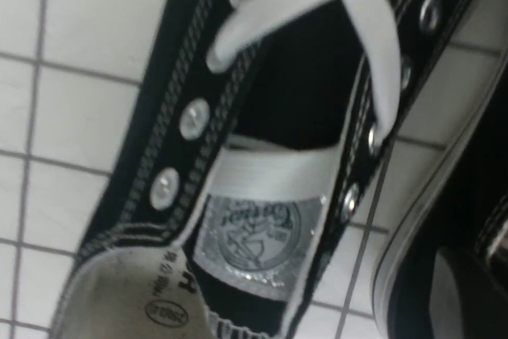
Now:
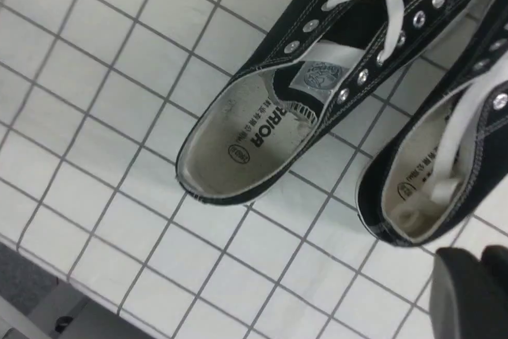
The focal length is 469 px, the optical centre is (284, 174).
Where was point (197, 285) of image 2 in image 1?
out of view
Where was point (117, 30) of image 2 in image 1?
out of view
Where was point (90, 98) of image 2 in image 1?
out of view
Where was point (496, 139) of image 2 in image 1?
out of view
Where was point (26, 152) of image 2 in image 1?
out of view
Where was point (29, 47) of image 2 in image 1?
out of view
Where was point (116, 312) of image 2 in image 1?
out of view
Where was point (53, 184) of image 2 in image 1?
out of view
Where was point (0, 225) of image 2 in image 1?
out of view
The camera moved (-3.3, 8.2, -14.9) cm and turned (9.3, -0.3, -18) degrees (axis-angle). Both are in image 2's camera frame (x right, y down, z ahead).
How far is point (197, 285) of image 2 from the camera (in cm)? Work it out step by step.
In image 1: out of view, so can't triangulate
Estimated depth ≈ 35.7 cm
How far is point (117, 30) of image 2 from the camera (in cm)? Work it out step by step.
In image 1: out of view, so can't triangulate
Estimated depth ≈ 34.8 cm
